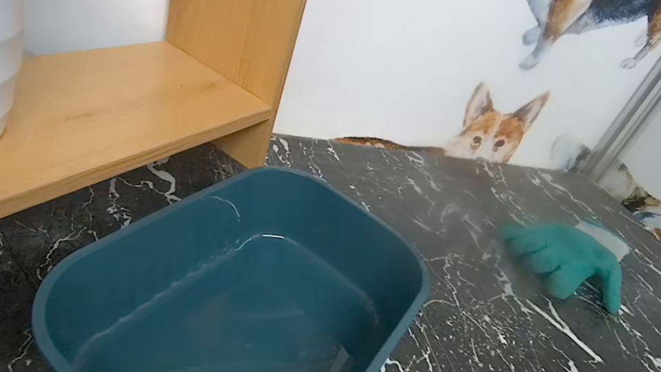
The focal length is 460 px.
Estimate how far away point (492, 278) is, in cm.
47.5
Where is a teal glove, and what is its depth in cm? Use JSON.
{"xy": [559, 251], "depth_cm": 51.8}
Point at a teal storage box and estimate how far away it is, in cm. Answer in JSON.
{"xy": [220, 326], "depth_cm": 32.2}
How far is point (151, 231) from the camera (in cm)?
29.2
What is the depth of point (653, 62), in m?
0.727
